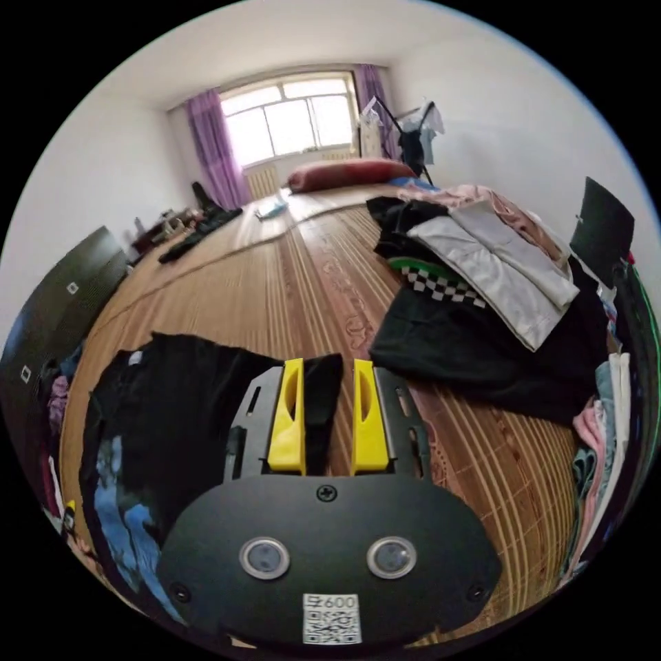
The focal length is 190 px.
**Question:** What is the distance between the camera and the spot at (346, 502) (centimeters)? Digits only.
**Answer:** 4.0

